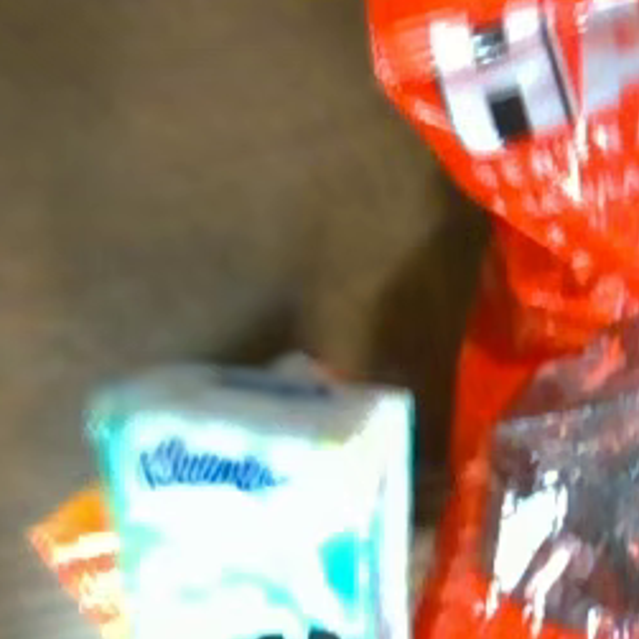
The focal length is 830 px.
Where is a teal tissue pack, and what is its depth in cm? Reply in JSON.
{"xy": [255, 456], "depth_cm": 13.1}
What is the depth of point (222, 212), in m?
0.18
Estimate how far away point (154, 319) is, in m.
0.19
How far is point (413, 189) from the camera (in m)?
0.16
